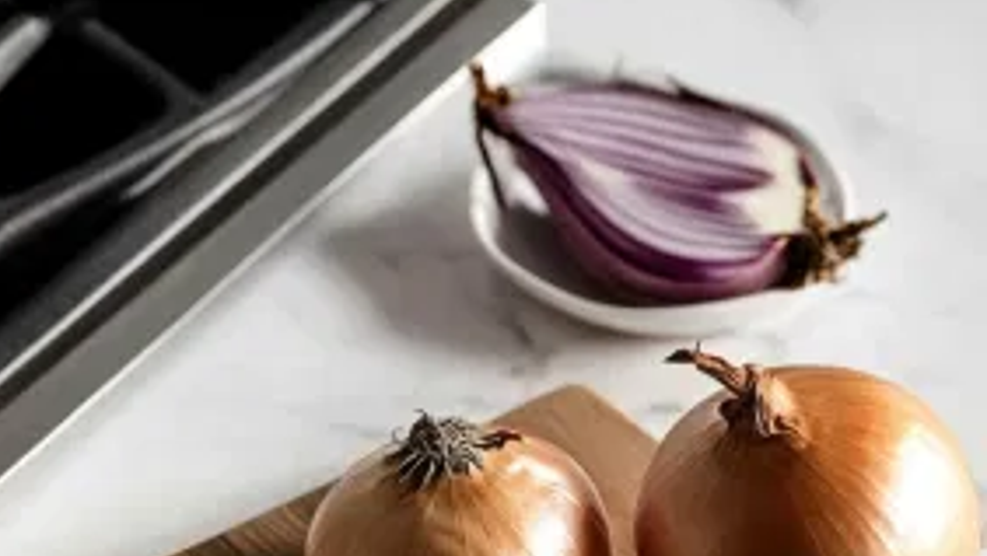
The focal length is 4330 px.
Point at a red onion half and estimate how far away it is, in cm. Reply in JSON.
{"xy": [670, 190], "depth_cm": 118.4}
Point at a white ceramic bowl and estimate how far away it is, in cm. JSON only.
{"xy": [582, 295], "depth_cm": 120.4}
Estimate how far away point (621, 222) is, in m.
1.178
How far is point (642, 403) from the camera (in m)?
1.176
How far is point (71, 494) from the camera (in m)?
1.159
